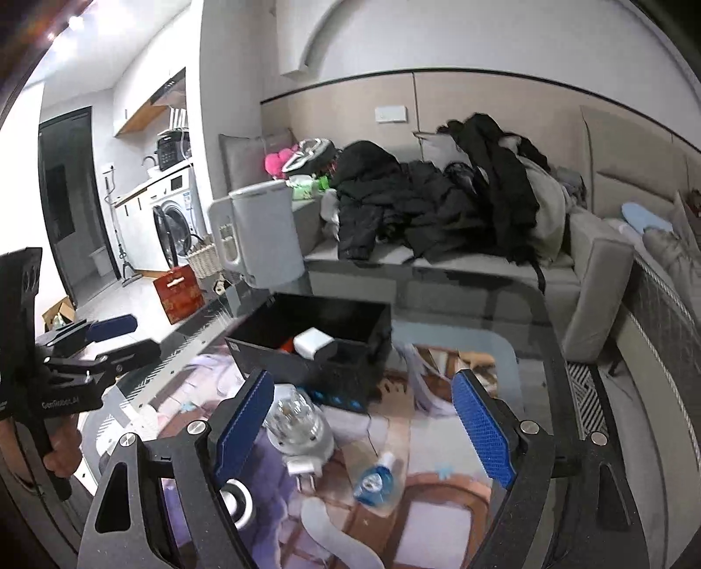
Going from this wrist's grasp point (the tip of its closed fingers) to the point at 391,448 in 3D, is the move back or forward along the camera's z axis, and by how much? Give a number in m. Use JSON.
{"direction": "forward", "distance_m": 0.109}

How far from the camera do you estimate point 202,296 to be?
1.399 m

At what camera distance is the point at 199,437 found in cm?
6.3

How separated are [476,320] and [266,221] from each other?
44.6cm

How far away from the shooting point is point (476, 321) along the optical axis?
0.409m

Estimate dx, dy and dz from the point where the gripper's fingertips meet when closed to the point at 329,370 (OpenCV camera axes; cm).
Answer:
(-3.3, 2.9, 12.4)

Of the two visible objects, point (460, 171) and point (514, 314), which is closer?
point (514, 314)

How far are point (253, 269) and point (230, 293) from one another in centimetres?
8.3

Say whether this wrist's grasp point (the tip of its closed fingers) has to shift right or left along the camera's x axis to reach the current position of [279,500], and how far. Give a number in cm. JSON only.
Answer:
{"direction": "left", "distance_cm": 7.8}

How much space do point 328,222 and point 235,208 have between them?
0.611m

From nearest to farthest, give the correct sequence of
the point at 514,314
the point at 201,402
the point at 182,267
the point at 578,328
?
the point at 201,402 < the point at 514,314 < the point at 578,328 < the point at 182,267

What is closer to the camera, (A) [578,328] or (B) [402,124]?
(A) [578,328]

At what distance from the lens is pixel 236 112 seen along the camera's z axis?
3.961 feet

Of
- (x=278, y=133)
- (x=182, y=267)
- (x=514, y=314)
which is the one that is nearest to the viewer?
(x=514, y=314)

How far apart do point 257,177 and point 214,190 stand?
0.256 metres

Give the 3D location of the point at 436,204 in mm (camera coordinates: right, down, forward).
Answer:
(259, -351, 884)

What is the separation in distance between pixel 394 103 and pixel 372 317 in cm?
138.5

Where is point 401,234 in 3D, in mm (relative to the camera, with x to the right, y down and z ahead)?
(139, -251, 952)

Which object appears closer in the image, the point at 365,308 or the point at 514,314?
the point at 365,308

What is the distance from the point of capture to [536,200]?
0.677 m

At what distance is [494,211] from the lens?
762mm

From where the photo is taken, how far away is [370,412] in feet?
0.921

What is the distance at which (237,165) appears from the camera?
1.246 meters

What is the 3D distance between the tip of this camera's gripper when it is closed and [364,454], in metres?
0.154

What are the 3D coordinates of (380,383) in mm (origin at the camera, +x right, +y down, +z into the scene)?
(21, 97, 316)

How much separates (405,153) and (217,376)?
1403mm

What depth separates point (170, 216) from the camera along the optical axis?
1337 mm
